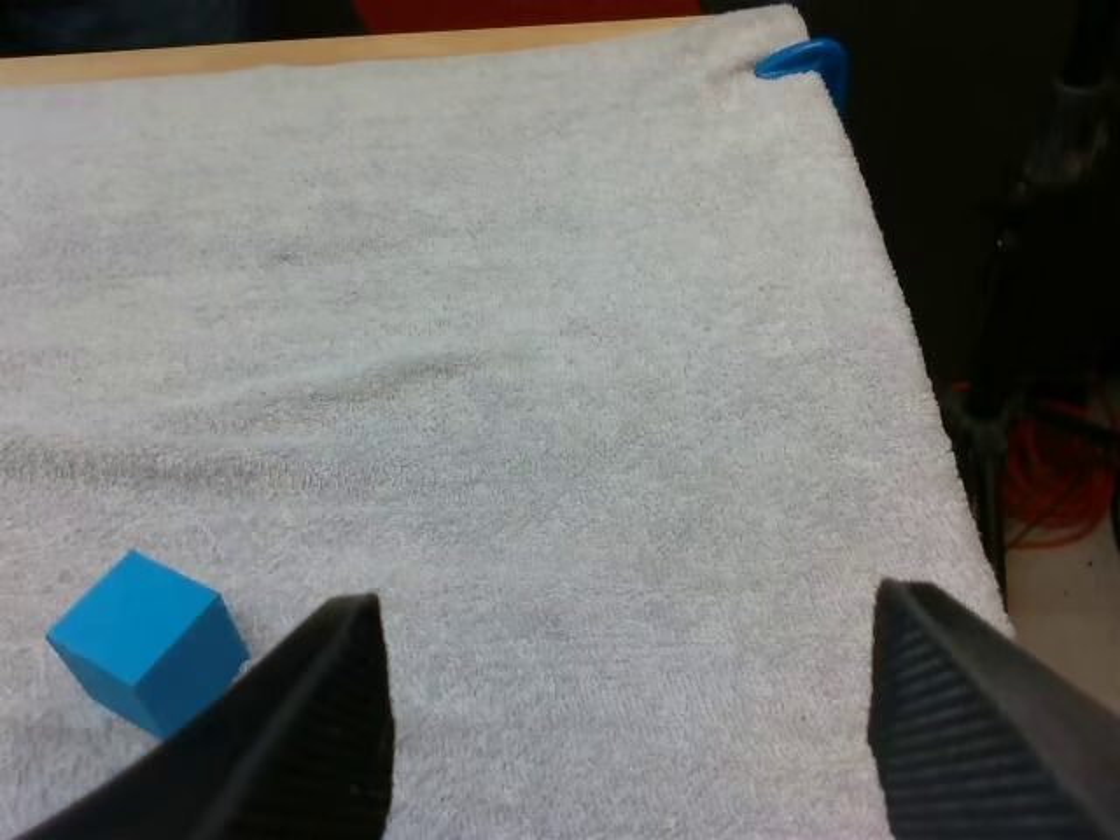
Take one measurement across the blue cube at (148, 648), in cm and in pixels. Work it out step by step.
Real size ≈ 5.2 cm
Opposite edges: (98, 699), (209, 588)
Size in the image = sqrt((209 - 98)^2 + (699 - 588)^2) = 157 px
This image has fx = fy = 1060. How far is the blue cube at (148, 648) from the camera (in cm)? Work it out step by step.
Depth = focal length * real size / size in the image = 1060 * 5.2 / 157 = 35.1 cm
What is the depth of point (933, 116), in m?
1.028
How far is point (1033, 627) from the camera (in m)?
1.040
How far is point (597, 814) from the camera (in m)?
0.329
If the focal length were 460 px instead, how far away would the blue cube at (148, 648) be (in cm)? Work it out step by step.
Depth = focal length * real size / size in the image = 460 * 5.2 / 157 = 15.2 cm
